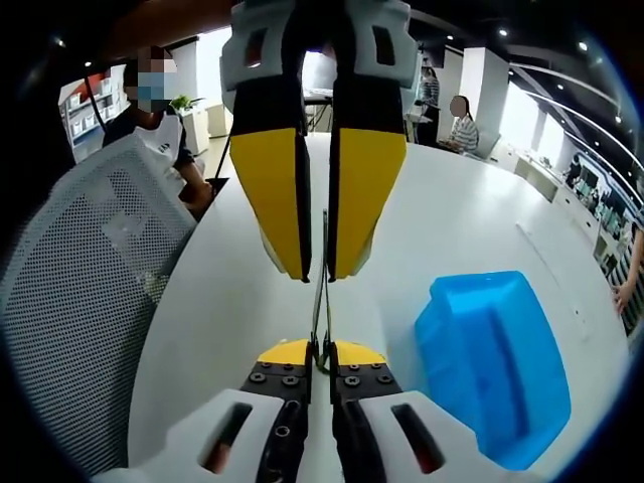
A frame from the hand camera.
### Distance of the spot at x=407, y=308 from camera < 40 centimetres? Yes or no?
Yes

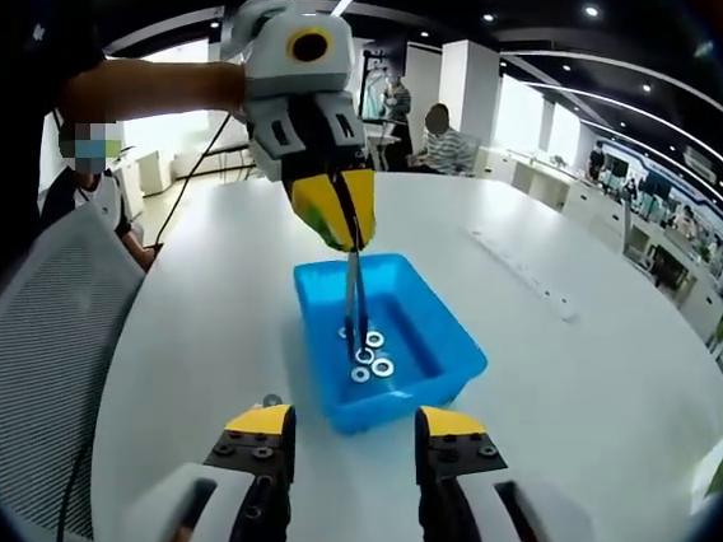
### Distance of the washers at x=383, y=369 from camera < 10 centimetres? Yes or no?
No

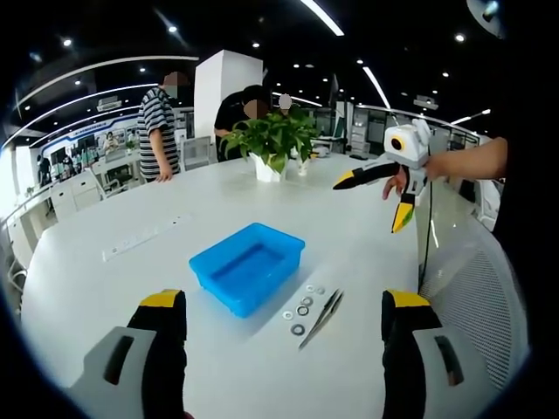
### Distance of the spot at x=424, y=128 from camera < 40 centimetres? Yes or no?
Yes

